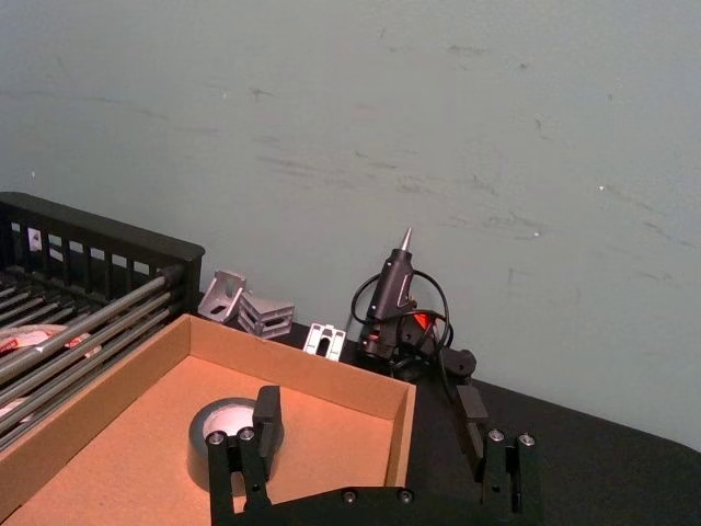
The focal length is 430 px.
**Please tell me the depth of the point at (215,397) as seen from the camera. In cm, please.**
33.6 cm

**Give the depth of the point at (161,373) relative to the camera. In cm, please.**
34.0 cm

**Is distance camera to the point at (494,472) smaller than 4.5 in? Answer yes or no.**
no

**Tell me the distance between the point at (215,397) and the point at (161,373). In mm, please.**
48 mm

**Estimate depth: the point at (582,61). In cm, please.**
33.2 cm

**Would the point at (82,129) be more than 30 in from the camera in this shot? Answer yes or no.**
no

